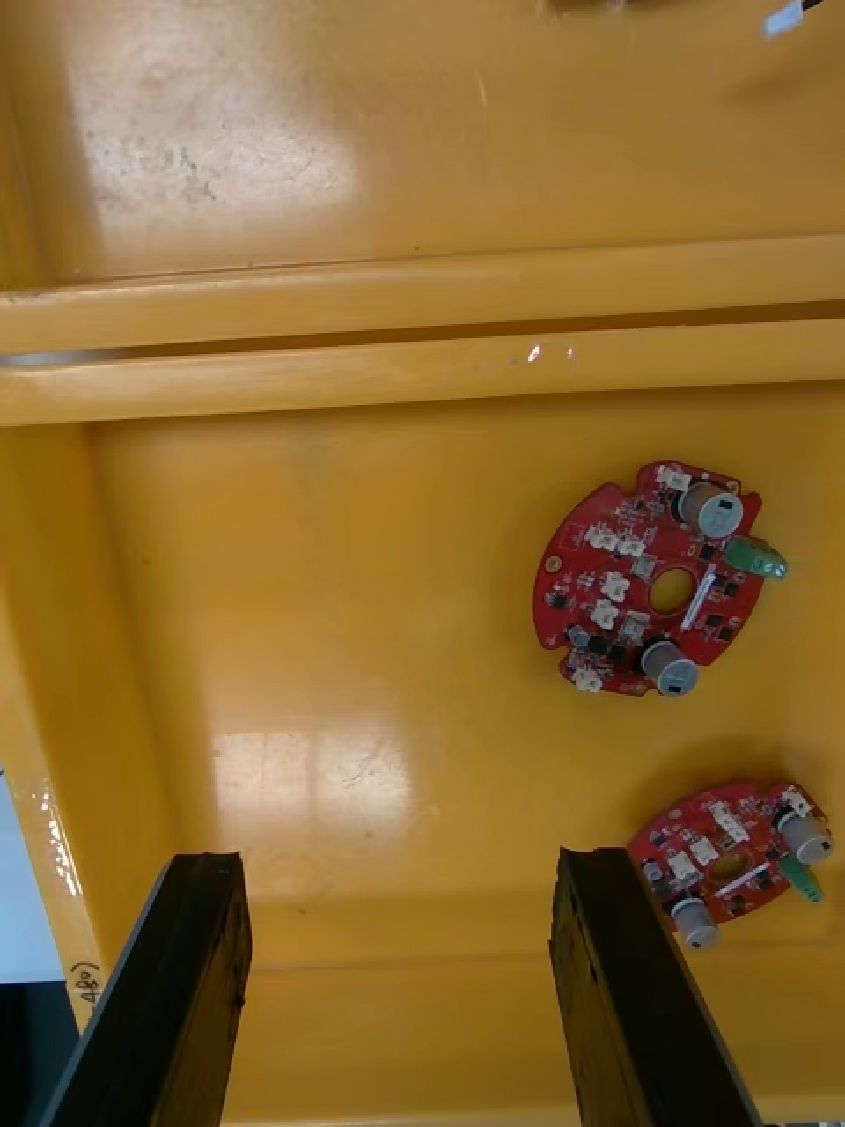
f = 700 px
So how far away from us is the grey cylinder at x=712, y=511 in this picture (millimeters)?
228
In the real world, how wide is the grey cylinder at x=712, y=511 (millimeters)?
20
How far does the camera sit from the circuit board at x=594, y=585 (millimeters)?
249
